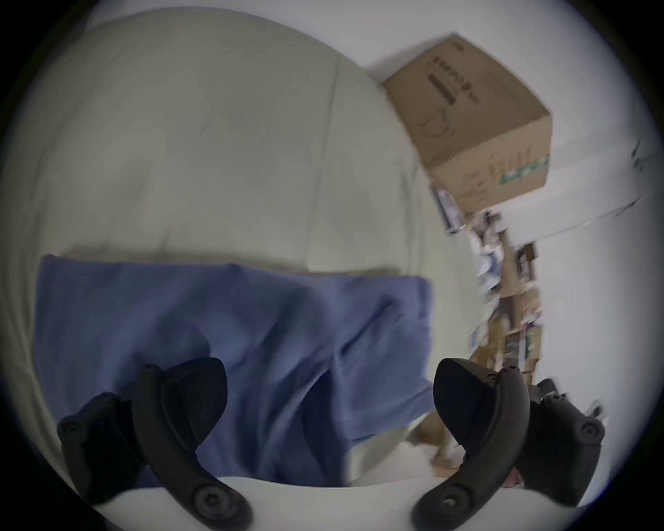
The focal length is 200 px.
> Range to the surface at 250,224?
143 mm
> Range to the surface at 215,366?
73 mm
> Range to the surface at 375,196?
271 mm
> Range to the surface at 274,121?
176 mm
